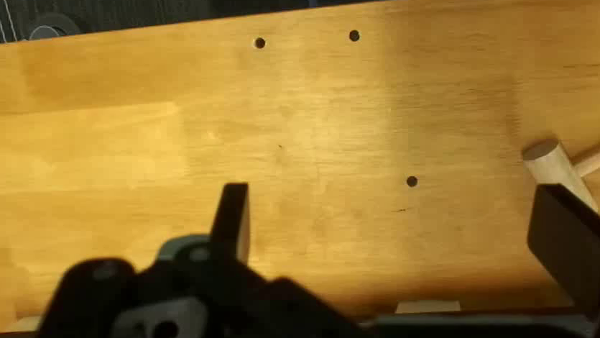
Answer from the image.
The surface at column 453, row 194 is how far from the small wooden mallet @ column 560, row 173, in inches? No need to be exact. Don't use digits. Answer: three inches
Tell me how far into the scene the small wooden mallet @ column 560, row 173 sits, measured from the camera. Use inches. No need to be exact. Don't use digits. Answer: sixteen inches
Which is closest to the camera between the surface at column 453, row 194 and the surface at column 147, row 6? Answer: the surface at column 453, row 194
